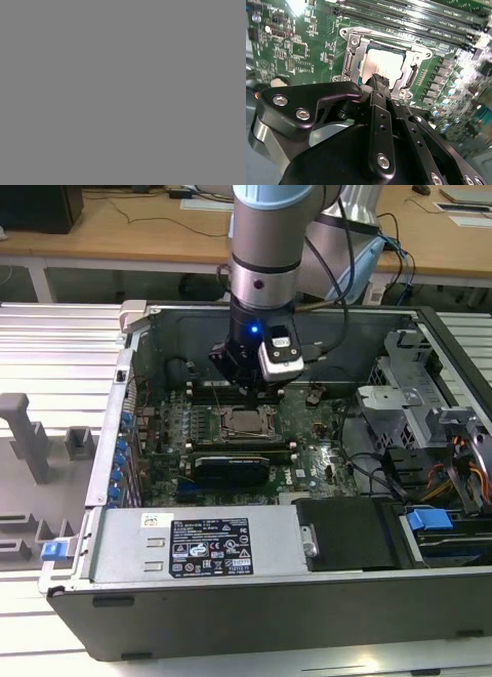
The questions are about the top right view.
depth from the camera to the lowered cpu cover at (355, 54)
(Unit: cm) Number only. 17.0
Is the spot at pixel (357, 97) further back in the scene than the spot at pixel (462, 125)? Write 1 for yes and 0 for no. 0
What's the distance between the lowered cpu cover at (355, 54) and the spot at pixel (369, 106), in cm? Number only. 8.4
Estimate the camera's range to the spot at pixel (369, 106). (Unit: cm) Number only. 10.4
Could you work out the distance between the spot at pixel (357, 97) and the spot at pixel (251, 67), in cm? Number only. 17.2
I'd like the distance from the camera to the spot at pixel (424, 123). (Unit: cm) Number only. 11.7
